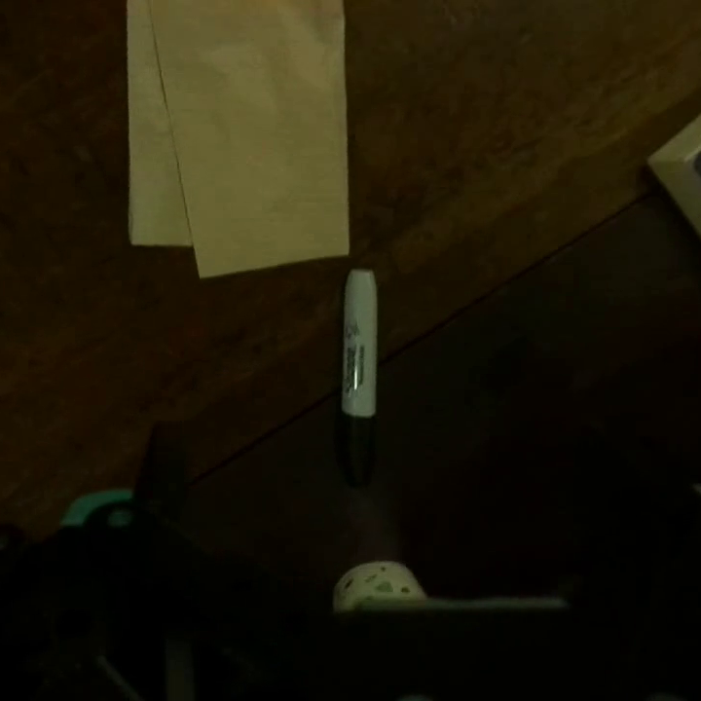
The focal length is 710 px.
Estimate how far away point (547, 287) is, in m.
0.418
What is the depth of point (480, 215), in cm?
40.2
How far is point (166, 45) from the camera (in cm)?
36.1
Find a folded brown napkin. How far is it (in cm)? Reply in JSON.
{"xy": [256, 137], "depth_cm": 37.9}
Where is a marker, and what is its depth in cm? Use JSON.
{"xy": [359, 345], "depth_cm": 41.6}
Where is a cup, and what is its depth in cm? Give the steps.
Position in the image: (382, 580)
Endpoints: (333, 590), (417, 580)
Apparent size = √((417 − 333)² + (590 − 580)²) = 85 px
Physical size ≈ 5.6 cm
Distance = focal length × physical size ÷ apparent size = 710 × 5.6 ÷ 85 = 46.8 cm
